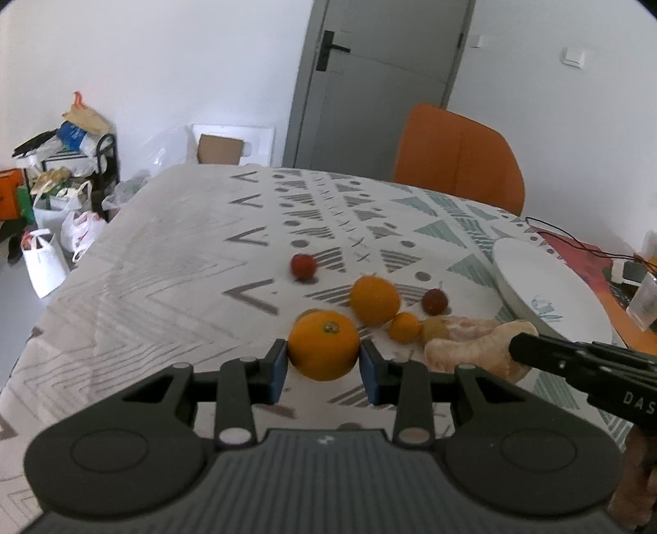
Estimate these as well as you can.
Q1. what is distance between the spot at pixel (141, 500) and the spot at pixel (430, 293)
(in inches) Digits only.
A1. 10.4

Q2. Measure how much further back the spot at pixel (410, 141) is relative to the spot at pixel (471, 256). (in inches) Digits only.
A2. 12.3

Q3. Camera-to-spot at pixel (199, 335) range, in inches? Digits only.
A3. 7.7

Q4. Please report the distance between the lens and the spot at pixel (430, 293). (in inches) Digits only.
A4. 10.5

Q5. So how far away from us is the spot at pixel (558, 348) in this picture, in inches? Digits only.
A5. 5.1

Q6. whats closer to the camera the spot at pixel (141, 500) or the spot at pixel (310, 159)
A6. spot at pixel (141, 500)

